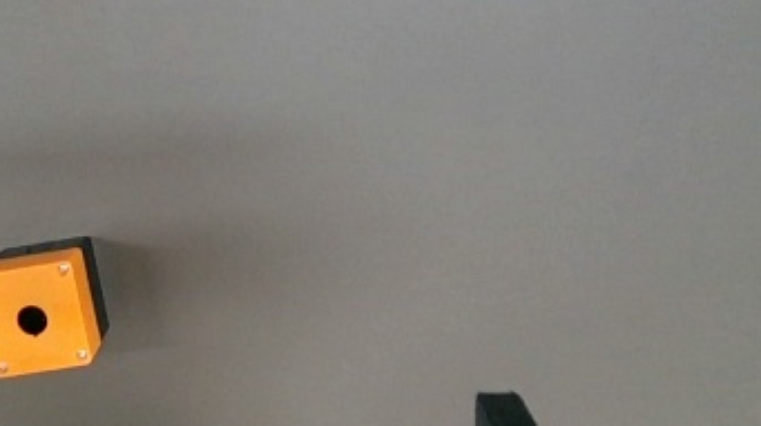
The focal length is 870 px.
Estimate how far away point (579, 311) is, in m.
0.674
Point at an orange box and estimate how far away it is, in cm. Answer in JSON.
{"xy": [39, 293], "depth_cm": 61.2}
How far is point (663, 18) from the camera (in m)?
0.642
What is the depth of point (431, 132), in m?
0.656
